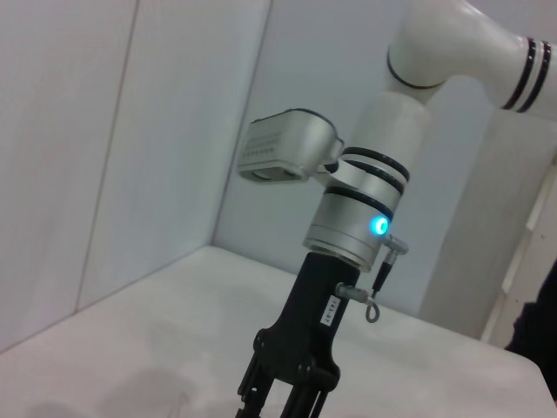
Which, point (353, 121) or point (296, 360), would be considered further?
point (353, 121)

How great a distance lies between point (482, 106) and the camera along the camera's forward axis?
83.9 cm

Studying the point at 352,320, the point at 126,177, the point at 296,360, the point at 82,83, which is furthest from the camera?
the point at 352,320

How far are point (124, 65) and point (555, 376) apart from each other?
0.947 meters

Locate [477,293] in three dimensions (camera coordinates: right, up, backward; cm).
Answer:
(75.2, -30.4, -196.5)

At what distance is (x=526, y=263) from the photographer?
6.057 ft

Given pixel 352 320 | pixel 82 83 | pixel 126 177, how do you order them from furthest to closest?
pixel 352 320, pixel 126 177, pixel 82 83

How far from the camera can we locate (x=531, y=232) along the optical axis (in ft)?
6.020

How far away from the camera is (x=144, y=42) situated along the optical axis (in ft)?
1.819

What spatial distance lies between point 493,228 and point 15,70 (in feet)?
5.908

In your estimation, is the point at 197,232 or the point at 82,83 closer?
the point at 82,83

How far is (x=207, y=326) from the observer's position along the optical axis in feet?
2.227

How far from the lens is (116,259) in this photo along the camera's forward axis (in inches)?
26.40

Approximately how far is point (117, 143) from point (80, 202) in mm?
76

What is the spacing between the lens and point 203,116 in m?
0.766

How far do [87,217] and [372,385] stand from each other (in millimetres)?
384

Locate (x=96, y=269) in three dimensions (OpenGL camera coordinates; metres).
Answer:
(-0.209, -0.069, -0.632)

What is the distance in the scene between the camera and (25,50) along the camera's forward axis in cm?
40.2

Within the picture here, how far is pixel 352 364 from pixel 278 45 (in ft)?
1.712

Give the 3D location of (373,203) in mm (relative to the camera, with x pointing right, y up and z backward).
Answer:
(77, 6, -406)

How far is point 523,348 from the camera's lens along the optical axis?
1.073m

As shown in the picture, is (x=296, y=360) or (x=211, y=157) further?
(x=211, y=157)

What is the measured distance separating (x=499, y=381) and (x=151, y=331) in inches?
18.87
